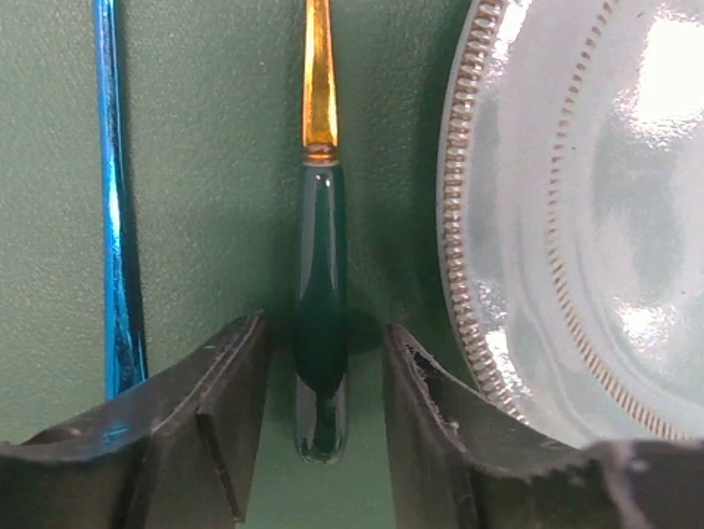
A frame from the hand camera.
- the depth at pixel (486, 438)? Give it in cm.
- around 7.5 centimeters
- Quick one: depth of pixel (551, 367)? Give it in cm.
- around 14.9 centimeters
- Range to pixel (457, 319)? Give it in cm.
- around 13.8 centimeters
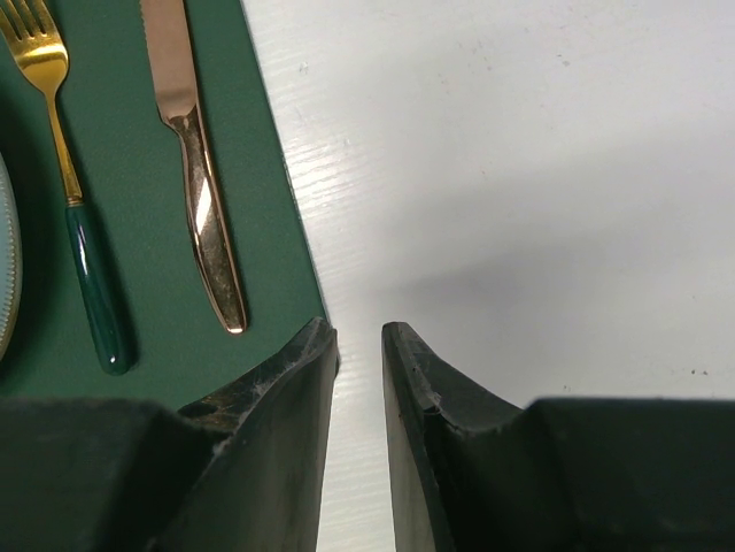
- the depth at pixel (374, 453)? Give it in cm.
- around 23.0 centimeters
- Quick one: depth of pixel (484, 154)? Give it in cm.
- around 20.5 centimeters
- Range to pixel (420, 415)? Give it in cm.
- around 7.0 centimeters
